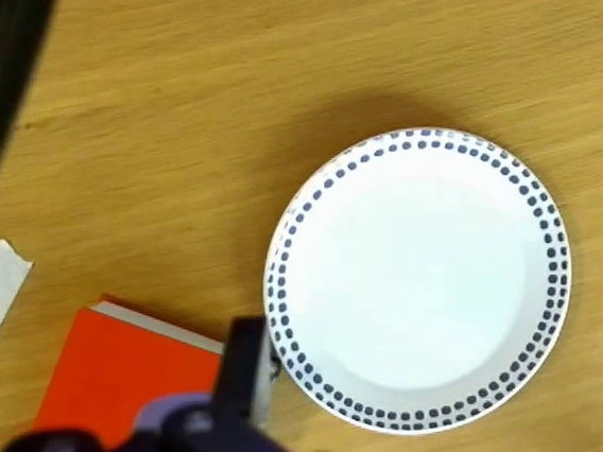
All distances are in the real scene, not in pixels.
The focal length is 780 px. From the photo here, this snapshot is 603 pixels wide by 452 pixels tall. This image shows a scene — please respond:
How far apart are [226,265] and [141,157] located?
4.32 inches

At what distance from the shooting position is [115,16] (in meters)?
0.604

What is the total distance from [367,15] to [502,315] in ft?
0.918

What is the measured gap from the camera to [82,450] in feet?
0.347

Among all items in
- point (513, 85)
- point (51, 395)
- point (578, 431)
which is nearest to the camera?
point (51, 395)

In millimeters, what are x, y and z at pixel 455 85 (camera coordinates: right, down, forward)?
(127, -116, 643)

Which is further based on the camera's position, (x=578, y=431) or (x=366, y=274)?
(x=578, y=431)

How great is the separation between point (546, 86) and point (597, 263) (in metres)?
0.164

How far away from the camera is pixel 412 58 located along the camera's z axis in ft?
2.086

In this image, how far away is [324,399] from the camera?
0.658m

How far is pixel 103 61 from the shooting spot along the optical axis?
0.607m

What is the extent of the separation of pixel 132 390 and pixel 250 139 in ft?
0.717

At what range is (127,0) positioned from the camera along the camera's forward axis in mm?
603

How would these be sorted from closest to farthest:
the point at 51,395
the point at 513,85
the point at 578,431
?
the point at 51,395 < the point at 513,85 < the point at 578,431

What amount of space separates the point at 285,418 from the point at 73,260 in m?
0.222

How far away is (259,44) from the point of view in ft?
2.033

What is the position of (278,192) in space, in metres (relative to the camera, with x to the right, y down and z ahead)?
(-0.018, -0.027, 0.638)

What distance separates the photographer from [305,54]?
62.5cm

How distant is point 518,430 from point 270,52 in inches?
15.88

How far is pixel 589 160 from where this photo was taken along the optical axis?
2.187 ft

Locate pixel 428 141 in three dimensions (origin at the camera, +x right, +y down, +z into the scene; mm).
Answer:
(103, -68, 632)

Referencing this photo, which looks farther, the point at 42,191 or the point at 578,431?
the point at 578,431
